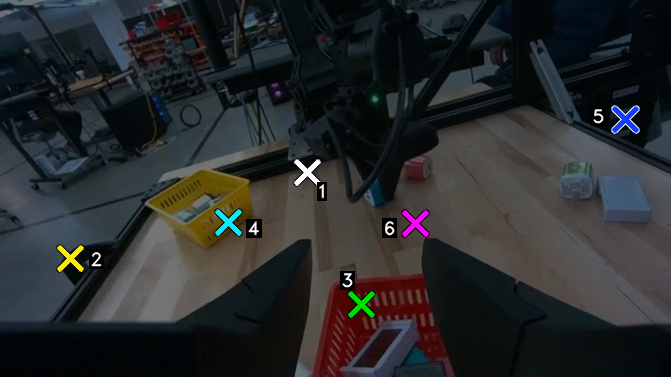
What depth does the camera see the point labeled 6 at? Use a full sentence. The point labeled 6 has a depth from the camera of 16 in.
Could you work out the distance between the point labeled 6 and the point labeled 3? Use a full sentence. Measured in 3D, the distance from the point labeled 6 to the point labeled 3 is 6 in.
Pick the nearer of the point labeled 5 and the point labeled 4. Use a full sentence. Of the two, the point labeled 5 and the point labeled 4, the one nearest the camera is the point labeled 4.
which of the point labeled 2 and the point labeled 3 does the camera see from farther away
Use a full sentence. Of the point labeled 2 and the point labeled 3, the one farther from the camera is the point labeled 2.
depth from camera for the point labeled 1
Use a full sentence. The camera sees the point labeled 1 at a depth of 23 in.
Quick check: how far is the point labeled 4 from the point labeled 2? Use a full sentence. The distance of the point labeled 4 from the point labeled 2 is about 9 in.
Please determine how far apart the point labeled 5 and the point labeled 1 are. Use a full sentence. The direct distance between the point labeled 5 and the point labeled 1 works out to 23 in.
